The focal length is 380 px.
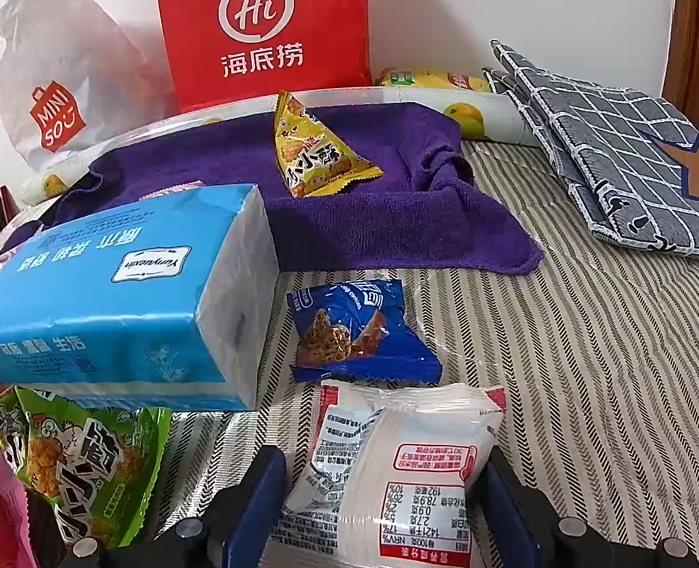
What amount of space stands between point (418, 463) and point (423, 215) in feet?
0.396

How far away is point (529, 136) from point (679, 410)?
304mm

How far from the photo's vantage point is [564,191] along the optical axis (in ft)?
0.893

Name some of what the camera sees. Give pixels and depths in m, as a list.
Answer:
- white snack packet (393, 484): 0.090 m

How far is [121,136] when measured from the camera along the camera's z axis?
1.184 ft

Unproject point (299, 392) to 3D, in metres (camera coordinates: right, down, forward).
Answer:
(-0.020, 0.041, 0.141)

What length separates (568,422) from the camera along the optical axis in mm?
119

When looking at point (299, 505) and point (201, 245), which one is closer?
point (299, 505)

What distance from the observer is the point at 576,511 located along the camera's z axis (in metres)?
0.091

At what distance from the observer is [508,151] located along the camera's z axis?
336mm

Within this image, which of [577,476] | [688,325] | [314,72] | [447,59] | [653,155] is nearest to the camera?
[577,476]

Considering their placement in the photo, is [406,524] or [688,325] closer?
[406,524]

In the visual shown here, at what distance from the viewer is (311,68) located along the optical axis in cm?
36.3

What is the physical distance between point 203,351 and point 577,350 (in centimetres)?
15.1

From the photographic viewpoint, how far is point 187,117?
1.155 ft

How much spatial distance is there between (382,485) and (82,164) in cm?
48.3

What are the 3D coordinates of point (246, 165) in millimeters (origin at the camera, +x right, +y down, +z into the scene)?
(-90, -106, 315)

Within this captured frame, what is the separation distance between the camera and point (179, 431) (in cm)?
12.9
